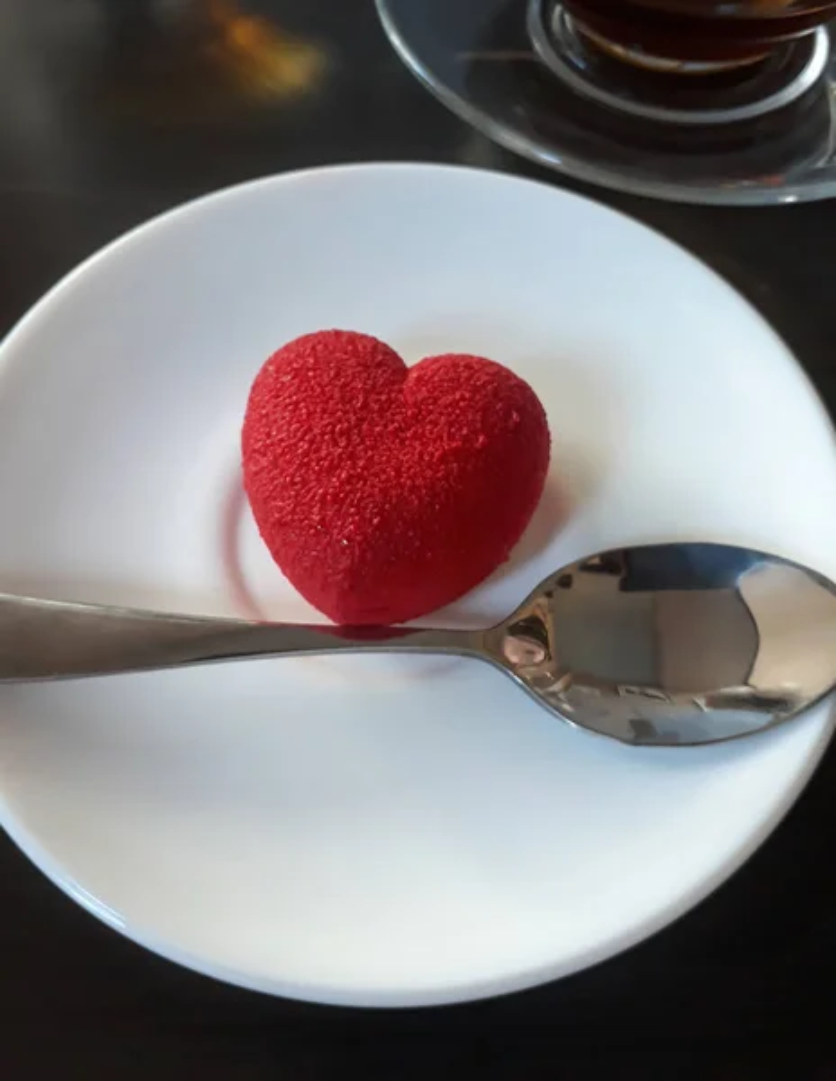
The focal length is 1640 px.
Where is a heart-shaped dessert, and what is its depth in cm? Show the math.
Location: (390, 474)
Endpoints: (245, 453), (541, 492)
Span in the image = sqrt((541 - 245)**2 + (492 - 453)**2) = 299 px
Physical span ~ 5.0 cm
Distance = focal length * physical span / span in the image = 1640 * 5.0 / 299 = 27.4 cm
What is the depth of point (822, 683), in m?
0.261
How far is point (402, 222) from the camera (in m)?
0.323
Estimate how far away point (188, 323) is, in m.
0.314
